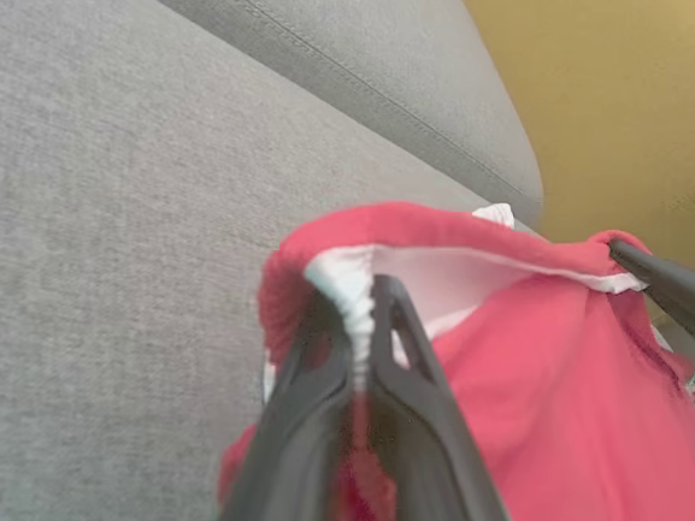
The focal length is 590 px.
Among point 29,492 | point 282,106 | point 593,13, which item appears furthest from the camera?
point 593,13

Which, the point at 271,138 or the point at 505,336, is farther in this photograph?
the point at 271,138

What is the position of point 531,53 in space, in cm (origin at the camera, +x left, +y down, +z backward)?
(-27.4, -30.9, -86.3)

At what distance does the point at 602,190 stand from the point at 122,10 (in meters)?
0.640

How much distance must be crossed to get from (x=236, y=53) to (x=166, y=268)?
154mm

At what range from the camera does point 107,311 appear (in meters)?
0.136

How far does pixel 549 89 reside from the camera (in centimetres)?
81.8

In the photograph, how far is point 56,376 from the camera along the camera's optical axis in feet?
0.394

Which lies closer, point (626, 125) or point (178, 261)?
point (178, 261)

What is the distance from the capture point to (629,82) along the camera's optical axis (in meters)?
0.735

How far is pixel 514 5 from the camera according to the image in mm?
916

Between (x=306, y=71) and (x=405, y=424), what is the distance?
1.351 feet

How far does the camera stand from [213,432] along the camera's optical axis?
0.138m

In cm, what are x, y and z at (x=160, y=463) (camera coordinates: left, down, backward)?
(4.0, 4.3, -12.6)

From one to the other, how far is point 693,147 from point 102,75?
673 millimetres

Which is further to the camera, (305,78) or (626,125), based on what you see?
(626,125)

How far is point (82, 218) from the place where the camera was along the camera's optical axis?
14.6cm

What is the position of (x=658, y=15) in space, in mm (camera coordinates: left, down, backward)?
(-401, -318, -738)

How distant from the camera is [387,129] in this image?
509 mm

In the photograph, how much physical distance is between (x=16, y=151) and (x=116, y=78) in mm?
56

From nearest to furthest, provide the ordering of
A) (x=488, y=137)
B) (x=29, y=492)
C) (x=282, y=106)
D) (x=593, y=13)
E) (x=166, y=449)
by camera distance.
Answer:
(x=29, y=492)
(x=166, y=449)
(x=282, y=106)
(x=488, y=137)
(x=593, y=13)

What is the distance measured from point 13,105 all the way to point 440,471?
144 mm

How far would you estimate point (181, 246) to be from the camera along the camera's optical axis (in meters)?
0.164
